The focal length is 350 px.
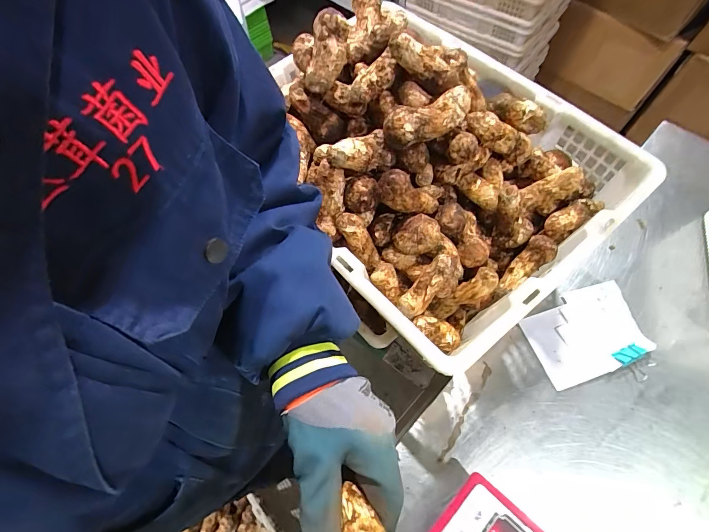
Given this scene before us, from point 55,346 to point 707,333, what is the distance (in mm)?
736

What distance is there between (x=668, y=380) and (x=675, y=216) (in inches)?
12.38

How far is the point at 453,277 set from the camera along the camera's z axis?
1.309ft

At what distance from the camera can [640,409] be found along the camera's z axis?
46.7 cm

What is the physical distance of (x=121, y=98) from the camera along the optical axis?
135 mm

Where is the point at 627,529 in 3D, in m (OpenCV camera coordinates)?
(0.324, 0.312, 0.417)

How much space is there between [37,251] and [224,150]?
0.338 ft

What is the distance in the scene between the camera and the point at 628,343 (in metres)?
0.503

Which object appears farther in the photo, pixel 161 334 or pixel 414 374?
pixel 414 374

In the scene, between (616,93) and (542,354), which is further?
(616,93)

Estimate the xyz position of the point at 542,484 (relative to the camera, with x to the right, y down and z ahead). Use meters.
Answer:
(0.236, 0.274, 0.442)

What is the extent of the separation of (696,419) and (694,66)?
1.380 meters

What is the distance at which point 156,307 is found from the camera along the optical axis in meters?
0.177

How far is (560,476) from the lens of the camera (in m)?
0.447

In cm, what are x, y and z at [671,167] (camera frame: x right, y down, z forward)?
(57.8, -17.9, 64.2)

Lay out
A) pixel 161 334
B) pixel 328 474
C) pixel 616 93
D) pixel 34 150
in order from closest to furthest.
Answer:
pixel 34 150 < pixel 161 334 < pixel 328 474 < pixel 616 93

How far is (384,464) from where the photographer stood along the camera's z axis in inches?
9.11

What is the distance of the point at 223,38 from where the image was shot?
0.675 feet

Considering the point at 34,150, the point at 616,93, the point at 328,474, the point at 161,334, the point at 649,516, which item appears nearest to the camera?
the point at 34,150

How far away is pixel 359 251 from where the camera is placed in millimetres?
423

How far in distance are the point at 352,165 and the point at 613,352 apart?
17.72 inches

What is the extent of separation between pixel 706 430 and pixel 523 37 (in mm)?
1225

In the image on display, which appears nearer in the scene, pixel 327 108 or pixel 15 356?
pixel 15 356
